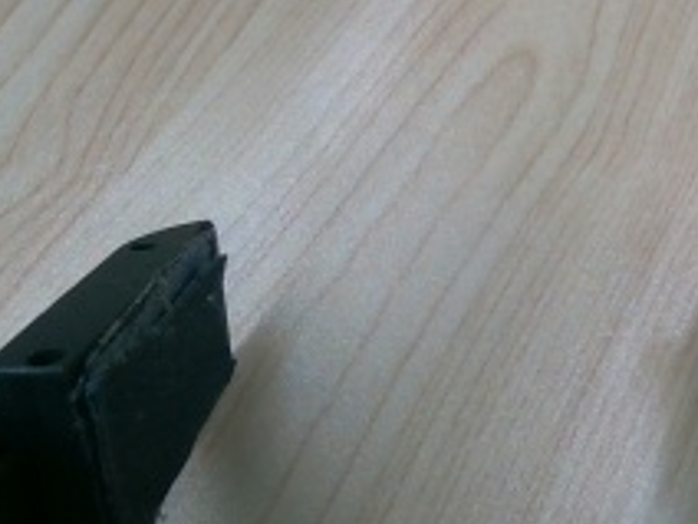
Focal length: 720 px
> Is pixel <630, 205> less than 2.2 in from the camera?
No
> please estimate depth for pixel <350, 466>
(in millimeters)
I'd estimate 101 mm.
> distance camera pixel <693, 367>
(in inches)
Roughly 4.0 in from the viewpoint.
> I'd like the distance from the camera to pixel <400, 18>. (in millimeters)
132 mm or so.
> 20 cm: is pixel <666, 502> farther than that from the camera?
No
